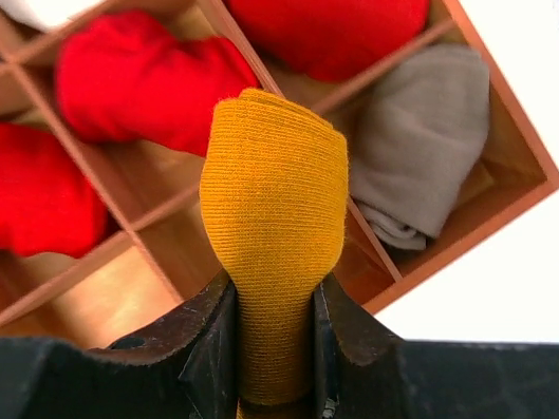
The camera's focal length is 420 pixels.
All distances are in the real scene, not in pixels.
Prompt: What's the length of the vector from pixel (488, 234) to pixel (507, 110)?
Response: 0.056 metres

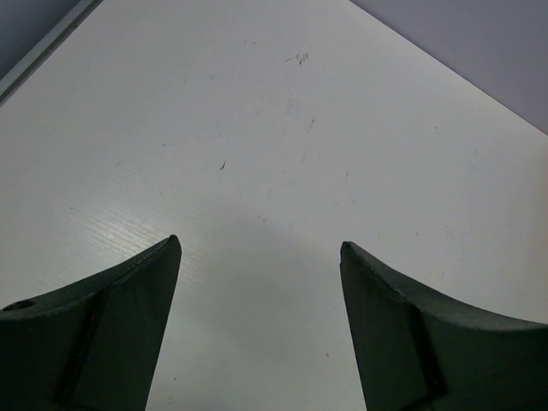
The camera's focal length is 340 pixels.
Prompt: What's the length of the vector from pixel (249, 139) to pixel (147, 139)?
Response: 0.119 metres

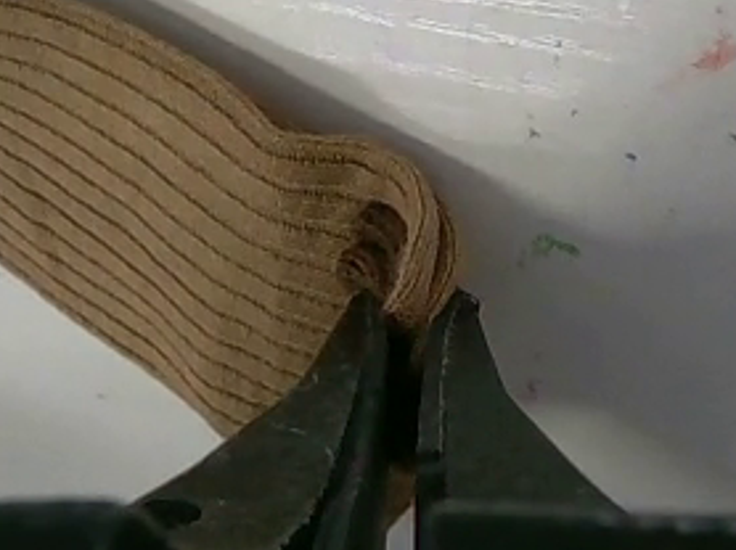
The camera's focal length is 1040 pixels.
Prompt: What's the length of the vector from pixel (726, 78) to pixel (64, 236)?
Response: 0.122 metres

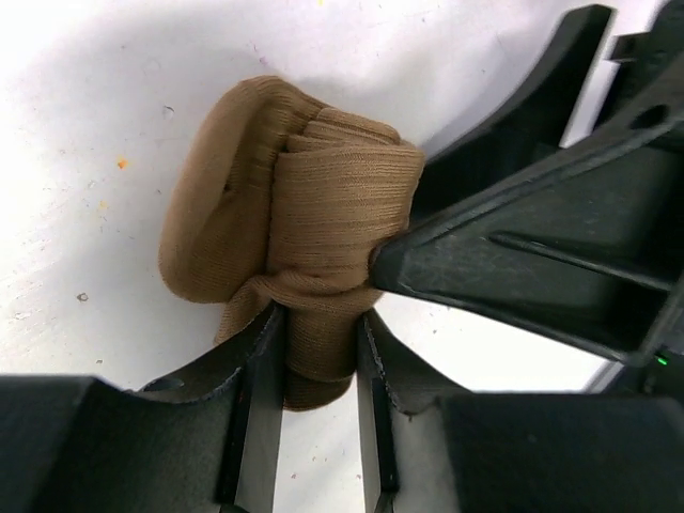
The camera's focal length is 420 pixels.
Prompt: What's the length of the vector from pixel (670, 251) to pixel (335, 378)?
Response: 0.101 metres

